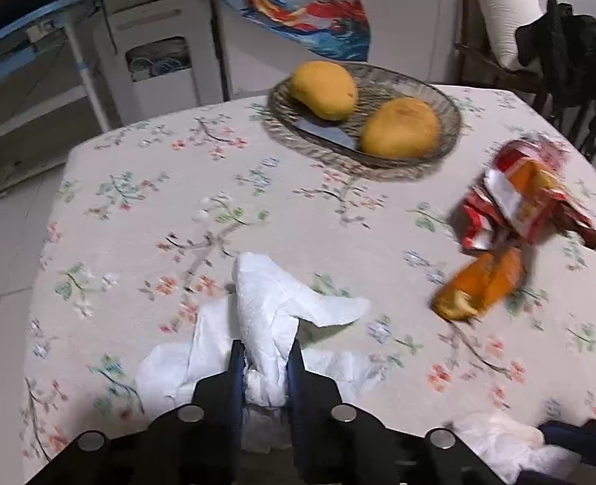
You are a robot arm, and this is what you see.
flowered tablecloth (x, y)	[168, 179]
pixel of the crumpled white tissue	[274, 306]
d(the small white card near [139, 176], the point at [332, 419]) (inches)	No small white card in this image
